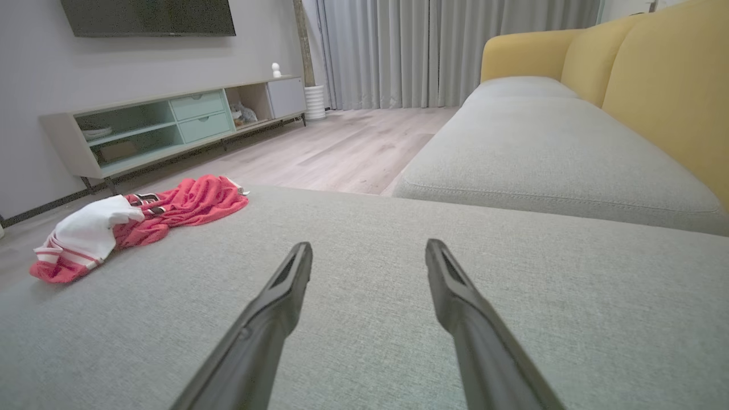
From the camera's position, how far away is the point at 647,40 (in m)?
0.838

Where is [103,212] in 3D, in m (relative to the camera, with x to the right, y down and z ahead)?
(-0.315, -0.018, 0.330)

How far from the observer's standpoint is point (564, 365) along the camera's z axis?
166mm

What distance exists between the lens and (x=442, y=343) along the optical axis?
188mm

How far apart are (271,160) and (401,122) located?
4.719 ft

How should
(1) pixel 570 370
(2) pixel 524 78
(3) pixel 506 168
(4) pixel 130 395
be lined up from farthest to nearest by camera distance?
(2) pixel 524 78, (3) pixel 506 168, (4) pixel 130 395, (1) pixel 570 370

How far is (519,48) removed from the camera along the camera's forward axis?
2187mm

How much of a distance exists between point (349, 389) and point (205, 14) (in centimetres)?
294.3

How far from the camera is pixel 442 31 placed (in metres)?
3.070

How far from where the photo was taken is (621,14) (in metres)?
1.879

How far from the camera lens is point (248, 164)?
199.7 cm

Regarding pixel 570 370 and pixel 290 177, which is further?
pixel 290 177

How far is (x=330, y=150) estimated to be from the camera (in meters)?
2.138

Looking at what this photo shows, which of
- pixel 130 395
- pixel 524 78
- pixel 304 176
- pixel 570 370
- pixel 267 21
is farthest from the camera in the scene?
pixel 267 21

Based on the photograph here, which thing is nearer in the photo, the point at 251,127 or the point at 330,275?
the point at 330,275

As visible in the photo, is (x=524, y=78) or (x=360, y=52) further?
(x=360, y=52)

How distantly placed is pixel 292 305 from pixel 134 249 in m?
0.388

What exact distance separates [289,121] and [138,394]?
3491 millimetres

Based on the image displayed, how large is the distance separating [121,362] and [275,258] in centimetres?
14.7

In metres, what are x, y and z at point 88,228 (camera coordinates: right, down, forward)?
(-0.334, 0.001, 0.329)

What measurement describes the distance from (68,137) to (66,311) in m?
1.863

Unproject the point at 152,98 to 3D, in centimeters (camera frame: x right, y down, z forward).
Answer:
(-133.0, -81.1, 172.3)

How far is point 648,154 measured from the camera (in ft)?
1.782
